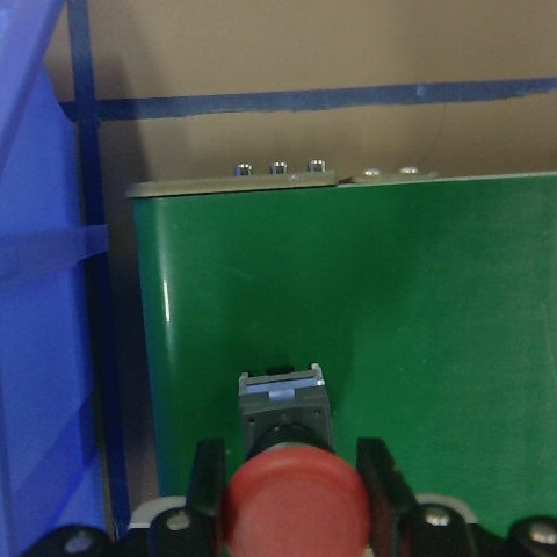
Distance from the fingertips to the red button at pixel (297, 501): 25 mm.
